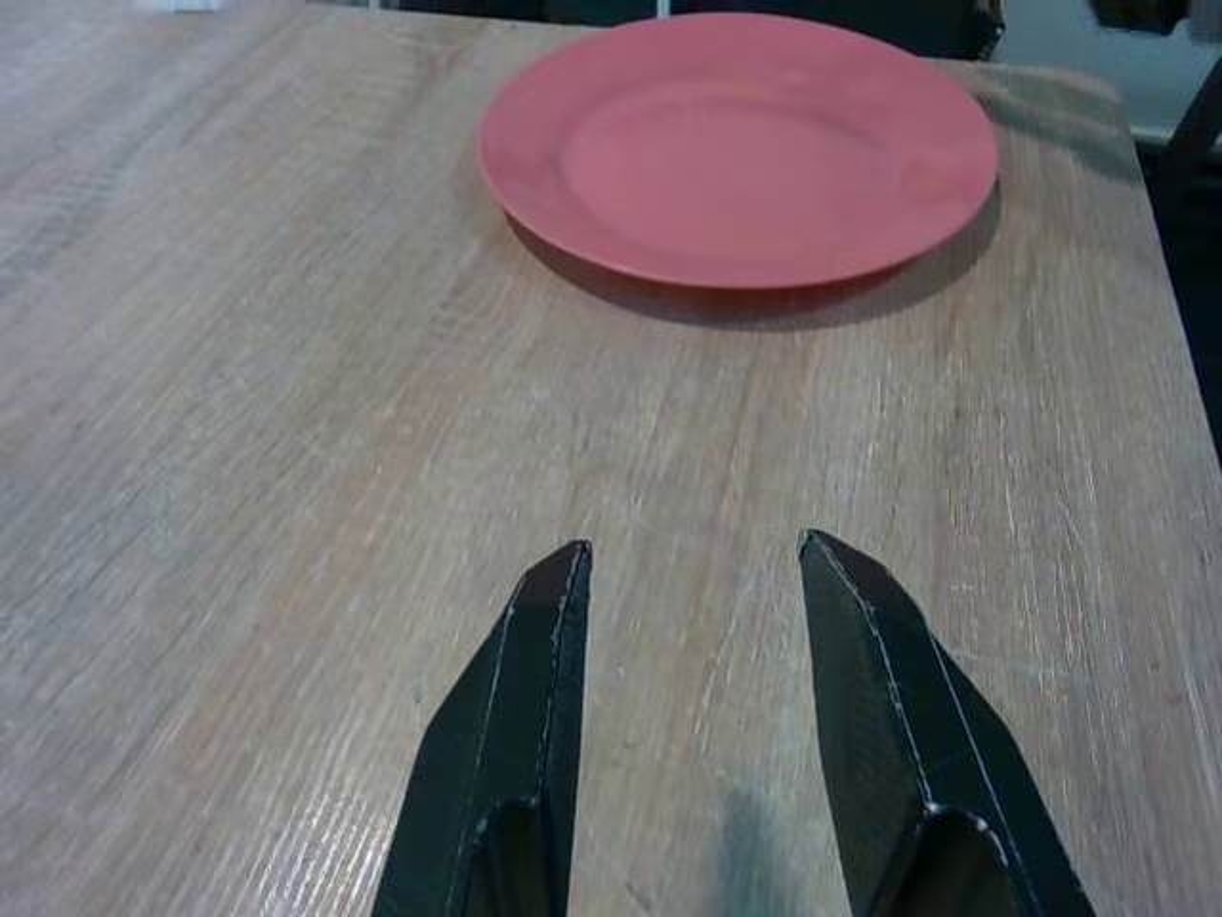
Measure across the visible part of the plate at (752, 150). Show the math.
True span: about 21.7 cm
Opposite edges: (480, 150), (995, 150)
Span in the image = 995 - 480 = 515 px
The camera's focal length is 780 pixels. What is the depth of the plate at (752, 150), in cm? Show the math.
Depth = focal length * true span / span in the image = 780 * 21.7 / 515 = 32.9 cm
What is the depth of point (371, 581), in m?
0.220
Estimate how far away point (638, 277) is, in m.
0.300
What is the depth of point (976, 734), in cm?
7.3
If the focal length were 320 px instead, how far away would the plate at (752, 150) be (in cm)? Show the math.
Depth = focal length * true span / span in the image = 320 * 21.7 / 515 = 13.5 cm
